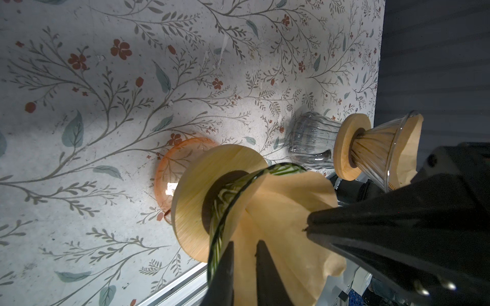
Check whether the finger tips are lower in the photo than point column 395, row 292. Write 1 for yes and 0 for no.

0

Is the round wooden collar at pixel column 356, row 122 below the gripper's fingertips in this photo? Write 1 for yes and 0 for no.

0

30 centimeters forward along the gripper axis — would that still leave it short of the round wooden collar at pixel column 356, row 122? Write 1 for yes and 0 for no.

0

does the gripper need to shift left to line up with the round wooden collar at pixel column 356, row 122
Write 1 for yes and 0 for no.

0

